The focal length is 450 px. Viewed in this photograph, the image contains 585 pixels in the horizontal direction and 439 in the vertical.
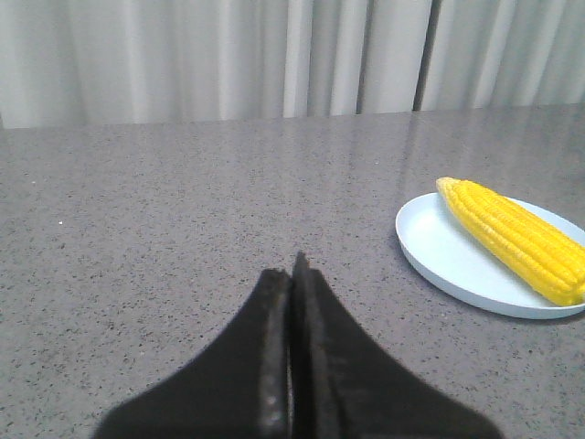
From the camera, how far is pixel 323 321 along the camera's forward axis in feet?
0.295

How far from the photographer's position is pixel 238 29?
2.187ft

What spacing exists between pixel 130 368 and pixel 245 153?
1.200 ft

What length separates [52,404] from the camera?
26.8cm

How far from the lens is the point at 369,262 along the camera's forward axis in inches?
15.93

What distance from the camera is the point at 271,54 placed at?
71.4 centimetres

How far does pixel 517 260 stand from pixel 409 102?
1.604 ft

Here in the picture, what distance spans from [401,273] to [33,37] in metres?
0.568

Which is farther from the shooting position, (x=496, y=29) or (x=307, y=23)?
(x=496, y=29)

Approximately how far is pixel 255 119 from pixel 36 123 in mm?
323

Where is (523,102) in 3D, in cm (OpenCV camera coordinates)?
(45.3, -19.0, 89.1)

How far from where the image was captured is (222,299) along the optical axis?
353 millimetres

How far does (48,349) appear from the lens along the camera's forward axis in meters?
0.303

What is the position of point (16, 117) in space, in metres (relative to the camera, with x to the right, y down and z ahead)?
(-0.393, -0.116, 0.643)

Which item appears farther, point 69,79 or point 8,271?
point 69,79

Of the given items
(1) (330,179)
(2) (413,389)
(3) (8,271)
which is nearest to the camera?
(2) (413,389)

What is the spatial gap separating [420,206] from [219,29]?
40.2cm

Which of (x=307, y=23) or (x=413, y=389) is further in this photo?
(x=307, y=23)

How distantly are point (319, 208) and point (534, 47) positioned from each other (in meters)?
0.626

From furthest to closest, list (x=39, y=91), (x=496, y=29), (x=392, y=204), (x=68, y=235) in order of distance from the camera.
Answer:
(x=496, y=29), (x=39, y=91), (x=392, y=204), (x=68, y=235)

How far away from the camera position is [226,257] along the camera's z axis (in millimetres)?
401

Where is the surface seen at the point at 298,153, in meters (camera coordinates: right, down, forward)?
(0.007, -0.064, 0.621)

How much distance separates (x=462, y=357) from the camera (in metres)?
0.314
